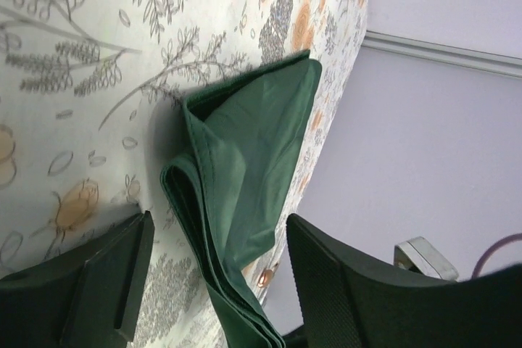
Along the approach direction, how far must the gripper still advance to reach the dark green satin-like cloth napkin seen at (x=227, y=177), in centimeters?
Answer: 2.8cm
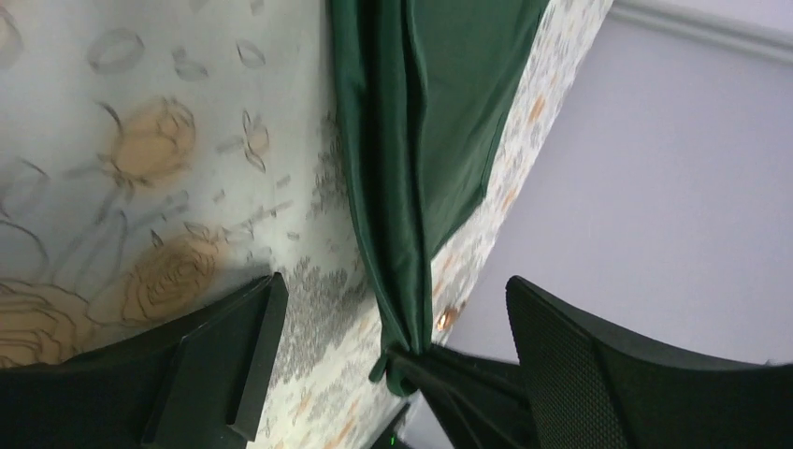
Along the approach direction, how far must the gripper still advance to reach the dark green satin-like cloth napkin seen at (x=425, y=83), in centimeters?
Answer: 6.6cm
